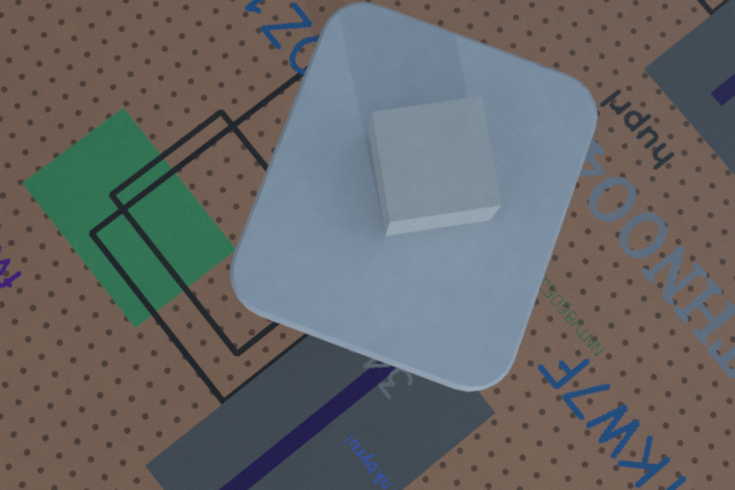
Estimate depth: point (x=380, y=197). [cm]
approximately 32.3 centimeters
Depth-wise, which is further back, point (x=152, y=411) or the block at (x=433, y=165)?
point (x=152, y=411)
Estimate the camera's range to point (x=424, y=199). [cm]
approximately 30.5 centimeters
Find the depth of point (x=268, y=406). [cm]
approximately 50.8 centimeters
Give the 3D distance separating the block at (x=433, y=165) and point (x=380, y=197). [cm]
approximately 2.3 centimeters
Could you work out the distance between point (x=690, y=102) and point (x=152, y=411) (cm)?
approximately 27.2 centimeters
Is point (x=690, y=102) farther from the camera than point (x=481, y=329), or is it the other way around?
point (x=690, y=102)
